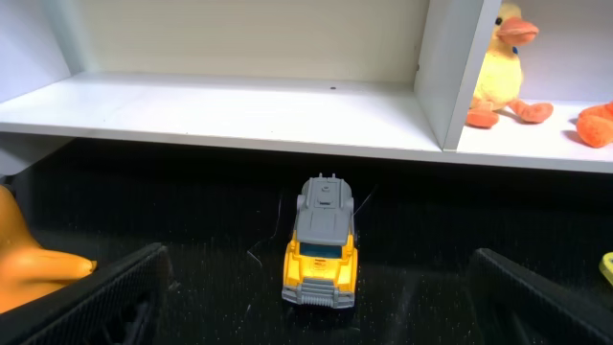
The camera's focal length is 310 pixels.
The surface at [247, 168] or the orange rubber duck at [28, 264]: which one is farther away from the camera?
the surface at [247, 168]
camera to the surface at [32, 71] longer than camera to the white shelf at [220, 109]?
yes
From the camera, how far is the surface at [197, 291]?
~10.6 in
